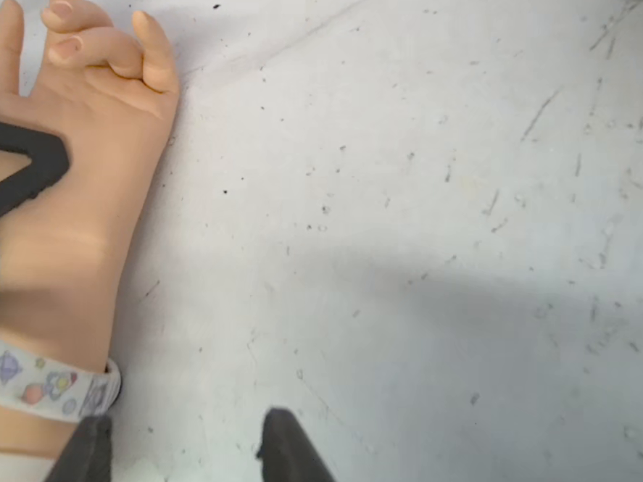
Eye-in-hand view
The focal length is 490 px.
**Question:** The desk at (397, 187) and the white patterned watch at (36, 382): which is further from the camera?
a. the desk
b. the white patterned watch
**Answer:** a.

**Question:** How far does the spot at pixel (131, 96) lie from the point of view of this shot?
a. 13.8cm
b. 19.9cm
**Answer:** b.

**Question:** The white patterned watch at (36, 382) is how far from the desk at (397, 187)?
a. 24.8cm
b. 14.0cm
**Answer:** b.

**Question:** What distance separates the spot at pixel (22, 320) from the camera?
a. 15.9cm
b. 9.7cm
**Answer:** a.

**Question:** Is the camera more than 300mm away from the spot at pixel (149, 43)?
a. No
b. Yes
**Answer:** a.

